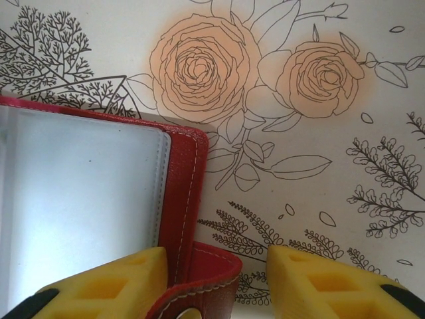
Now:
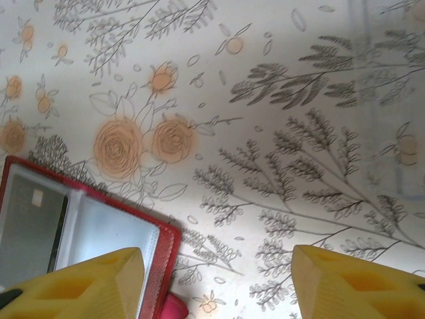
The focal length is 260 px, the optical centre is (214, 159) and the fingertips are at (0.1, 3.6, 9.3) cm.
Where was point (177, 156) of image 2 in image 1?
[326, 108]
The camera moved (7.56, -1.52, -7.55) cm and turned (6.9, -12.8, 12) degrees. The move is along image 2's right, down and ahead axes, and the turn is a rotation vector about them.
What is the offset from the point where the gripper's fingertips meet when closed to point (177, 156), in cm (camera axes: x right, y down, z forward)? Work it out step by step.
In image 1: (326, 108)
Lens distortion: small
With the camera's turn undone = (326, 108) rotated by (-6.9, 12.8, -12) degrees = (387, 105)
Parallax in x = 387 - 177 = 210 px
Pixels from centre = 387 - 214 = 173 px
Depth = (focal length * move right - pixels from centre * move ahead) / parallax = (260 * 7.56 - 173 * (-7.55)) / 210 = (1965.6 - (-1306.15)) / 210 = 3271.75 / 210 = 15.6 cm
Right of the camera = (x - centre x) * depth / focal length = (177 - 214) * 15.6 / 260 = -2.2 cm
Down from the camera = (y - centre y) * depth / focal length = (156 - 159) * 15.6 / 260 = -0.2 cm
From the fingertips = (right, down, depth) - fingertips = (-2.2, -0.2, 15.6) - (0.1, 3.6, 9.3) = (-2.3, -3.8, 6.3) cm
Would closing now pinch that exact spot? no
